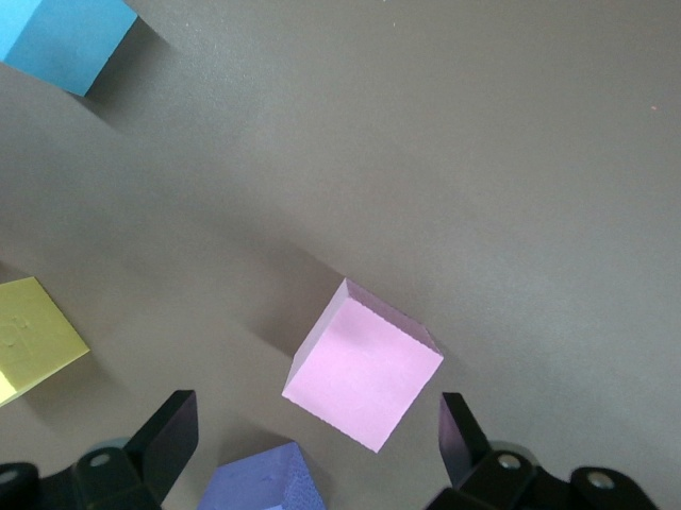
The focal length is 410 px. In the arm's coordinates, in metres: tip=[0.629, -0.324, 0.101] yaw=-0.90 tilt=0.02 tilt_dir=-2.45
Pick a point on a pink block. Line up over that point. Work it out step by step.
Pink block: at (367, 358)
Spot straight below the gripper: (323, 371)
Gap right in the image ≈ 0.023 m
Gap up in the image ≈ 0.006 m
Image right, in the arm's axes = (cos(yaw), sin(yaw)) = (cos(-0.90), sin(-0.90)) = (0.622, -0.783)
Image up, in the arm's axes = (-sin(yaw), cos(yaw)) = (0.783, 0.622)
Move = gap right × image right + gap up × image up = 0.023 × (0.622, -0.783) + 0.006 × (0.783, 0.622) = (0.019, -0.014) m
Goal = tip + move = (0.629, -0.324) + (0.019, -0.014) = (0.648, -0.338) m
Length of the move = √(0.019² + (-0.014)²) = 0.024 m
Lined up before the move (within 0.02 m)? 0.024 ≥ 0.02, so no
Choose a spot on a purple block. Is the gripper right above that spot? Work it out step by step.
Purple block: at (268, 480)
Spot straight below the gripper: (323, 371)
Gap right in the image ≈ -0.037 m
Gap up in the image ≈ -0.078 m
Image right, in the arm's axes = (cos(yaw), sin(yaw)) = (cos(-0.90), sin(-0.90)) = (0.622, -0.783)
Image up, in the arm's axes = (-sin(yaw), cos(yaw)) = (0.783, 0.622)
Move = gap right × image right + gap up × image up = -0.037 × (0.622, -0.783) + (-0.078) × (0.783, 0.622) = (-0.084, -0.020) m
Goal = tip + move = (0.629, -0.324) + (-0.084, -0.020) = (0.545, -0.344) m
Length of the move = √((-0.084)² + (-0.020)²) = 0.086 m
Lined up (within 0.02 m)? 0.086 ≥ 0.02, so no
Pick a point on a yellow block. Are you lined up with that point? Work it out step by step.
Yellow block: at (38, 340)
Spot straight below the gripper: (323, 371)
Gap right in the image ≈ -0.170 m
Gap up in the image ≈ 0.010 m
Image right, in the arm's axes = (cos(yaw), sin(yaw)) = (cos(-0.90), sin(-0.90)) = (0.622, -0.783)
Image up, in the arm's axes = (-sin(yaw), cos(yaw)) = (0.783, 0.622)
Move = gap right × image right + gap up × image up = -0.170 × (0.622, -0.783) + 0.010 × (0.783, 0.622) = (-0.098, 0.139) m
Goal = tip + move = (0.629, -0.324) + (-0.098, 0.139) = (0.531, -0.185) m
Length of the move = √((-0.098)² + 0.139²) = 0.170 m
Lined up (within 0.02 m)? 0.170 ≥ 0.02, so no
